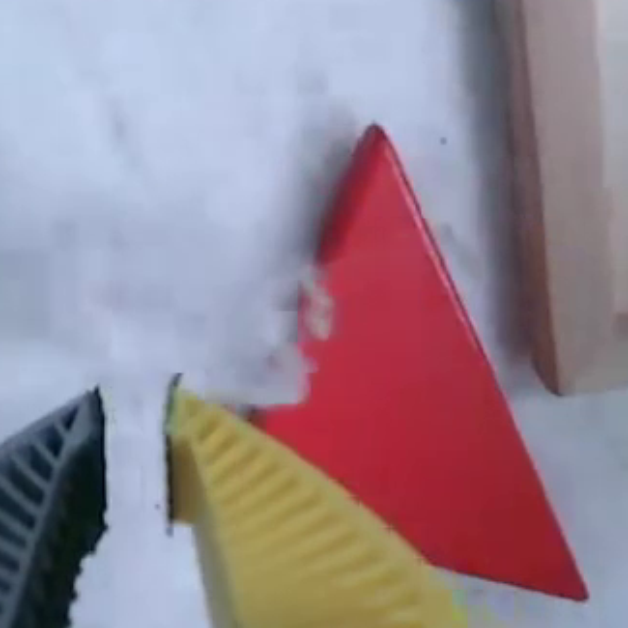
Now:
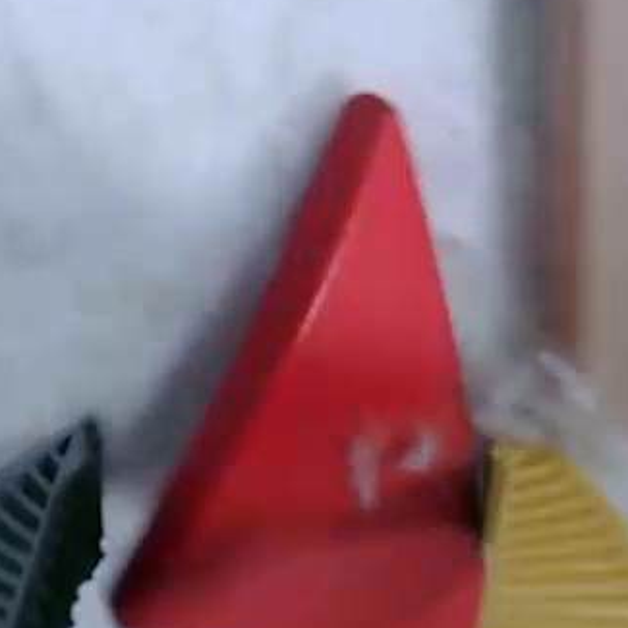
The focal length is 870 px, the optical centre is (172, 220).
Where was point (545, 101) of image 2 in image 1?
[501, 113]
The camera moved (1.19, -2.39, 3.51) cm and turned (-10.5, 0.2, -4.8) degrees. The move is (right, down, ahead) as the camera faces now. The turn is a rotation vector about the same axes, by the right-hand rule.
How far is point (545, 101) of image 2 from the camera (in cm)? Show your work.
Match in image 1: (501, 113)
Lens distortion: small
Corrected for the turn = (501, 113) rotated by (10.5, -0.2, 4.8) degrees = (525, -25)
Shift in y = -25 - 101 = -126 px
Pixels from centre = -25 - 220 = -245 px
Depth = (focal length * move down - pixels from centre * move ahead) / shift = (870 * (-2.39) - (-245) * 3.51) / (-126) = (-2079.3 - (-859.95)) / (-126) = -1219.35 / (-126) = 9.7 cm
